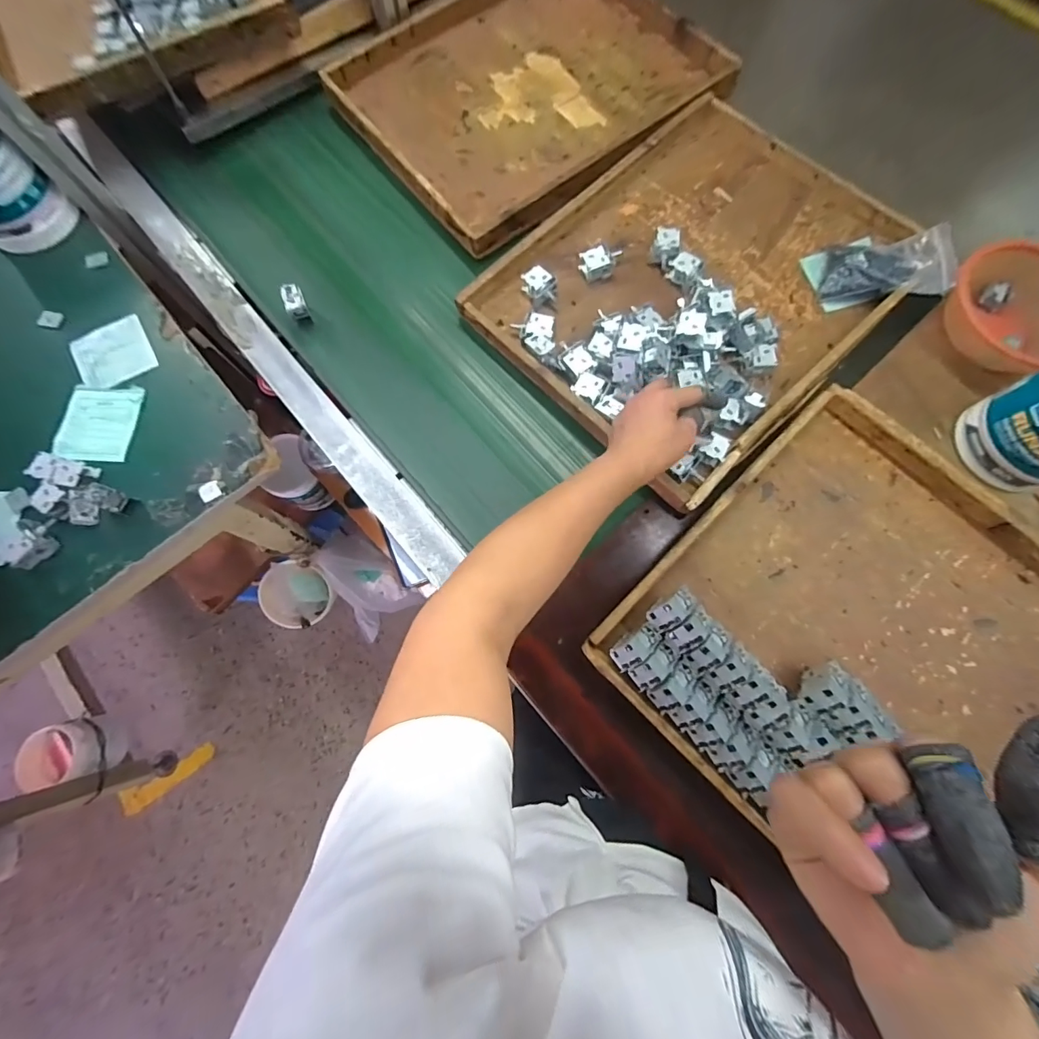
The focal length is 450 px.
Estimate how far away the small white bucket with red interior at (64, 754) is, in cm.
95.4
